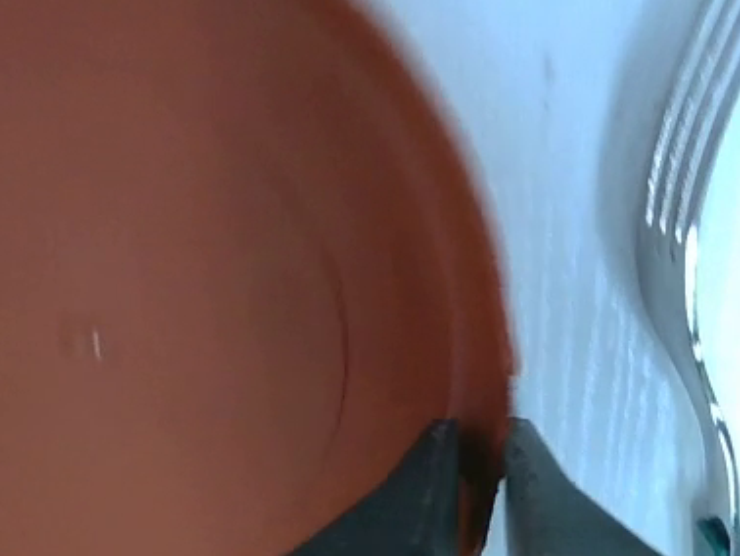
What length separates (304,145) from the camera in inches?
5.47

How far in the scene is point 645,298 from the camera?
13.6 centimetres

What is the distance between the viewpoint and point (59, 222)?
0.15 metres

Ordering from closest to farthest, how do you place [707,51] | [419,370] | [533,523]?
[533,523] → [707,51] → [419,370]

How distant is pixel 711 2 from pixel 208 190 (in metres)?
0.09

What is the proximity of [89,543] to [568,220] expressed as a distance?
0.12 meters

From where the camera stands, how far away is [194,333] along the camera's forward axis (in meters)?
0.15

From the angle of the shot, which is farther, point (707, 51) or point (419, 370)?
point (419, 370)

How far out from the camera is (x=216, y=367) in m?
0.15

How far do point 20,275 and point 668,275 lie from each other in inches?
4.79

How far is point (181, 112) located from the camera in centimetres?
14.2

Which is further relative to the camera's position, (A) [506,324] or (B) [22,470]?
(B) [22,470]

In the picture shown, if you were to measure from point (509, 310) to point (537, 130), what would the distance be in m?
0.03

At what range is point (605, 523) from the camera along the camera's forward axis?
0.289 ft

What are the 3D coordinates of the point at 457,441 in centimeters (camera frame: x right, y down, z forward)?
(1.5, 2.8, 13.0)

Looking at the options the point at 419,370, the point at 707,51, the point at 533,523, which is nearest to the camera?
the point at 533,523

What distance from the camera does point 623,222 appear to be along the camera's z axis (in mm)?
134

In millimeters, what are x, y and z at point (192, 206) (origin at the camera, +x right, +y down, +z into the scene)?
(-31, -13, 146)

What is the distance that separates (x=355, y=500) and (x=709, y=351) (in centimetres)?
7.6

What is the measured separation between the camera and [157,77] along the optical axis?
141mm

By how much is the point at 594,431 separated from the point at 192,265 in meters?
0.08

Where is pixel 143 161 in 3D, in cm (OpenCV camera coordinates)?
(-4.0, -2.0, 14.5)

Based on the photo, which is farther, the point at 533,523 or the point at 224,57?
the point at 224,57
